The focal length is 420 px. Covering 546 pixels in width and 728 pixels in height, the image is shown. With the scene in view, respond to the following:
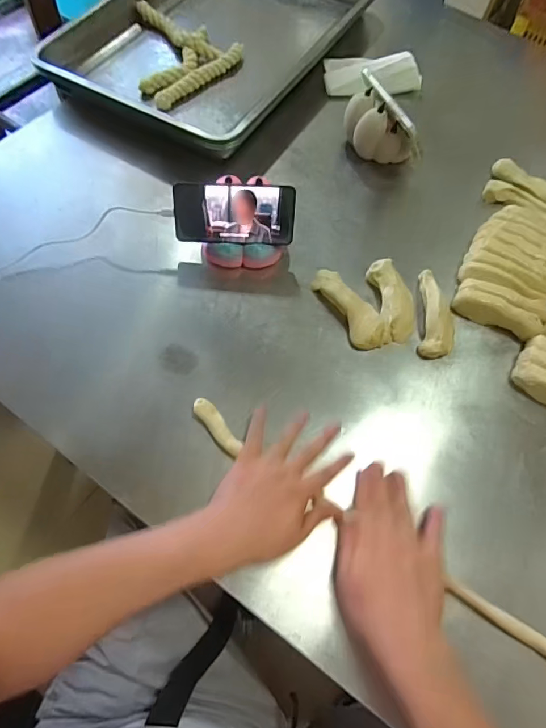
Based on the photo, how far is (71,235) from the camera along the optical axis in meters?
0.608

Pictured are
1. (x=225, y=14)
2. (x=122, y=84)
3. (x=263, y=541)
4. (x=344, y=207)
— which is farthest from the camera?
(x=225, y=14)

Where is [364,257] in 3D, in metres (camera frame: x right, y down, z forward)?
(0.142, -0.166, 0.667)

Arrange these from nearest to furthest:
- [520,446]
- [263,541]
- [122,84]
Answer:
[263,541], [520,446], [122,84]

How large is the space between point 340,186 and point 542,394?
442 mm

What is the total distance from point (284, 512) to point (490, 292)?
40.6cm

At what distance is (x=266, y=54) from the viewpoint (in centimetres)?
83.1

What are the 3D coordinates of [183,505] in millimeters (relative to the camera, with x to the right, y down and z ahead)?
(-98, 156, 452)

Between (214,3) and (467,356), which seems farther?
(214,3)

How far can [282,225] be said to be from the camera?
591 millimetres

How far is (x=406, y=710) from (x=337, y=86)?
0.913 meters

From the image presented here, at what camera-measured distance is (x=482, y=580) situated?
0.453m

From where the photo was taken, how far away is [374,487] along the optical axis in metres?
0.469

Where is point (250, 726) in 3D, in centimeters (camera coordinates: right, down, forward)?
(-2.6, 40.2, 45.0)

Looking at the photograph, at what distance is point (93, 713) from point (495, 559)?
47.2 centimetres

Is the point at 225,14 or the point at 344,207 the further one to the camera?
the point at 225,14

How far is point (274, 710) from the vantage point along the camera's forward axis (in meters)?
0.502

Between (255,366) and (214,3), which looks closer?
(255,366)

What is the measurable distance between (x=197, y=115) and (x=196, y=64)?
0.120m

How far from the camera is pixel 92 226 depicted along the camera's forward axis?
1.983ft

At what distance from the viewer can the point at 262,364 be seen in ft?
1.779

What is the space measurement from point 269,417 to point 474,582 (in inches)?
11.24

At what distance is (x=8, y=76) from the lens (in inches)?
76.36
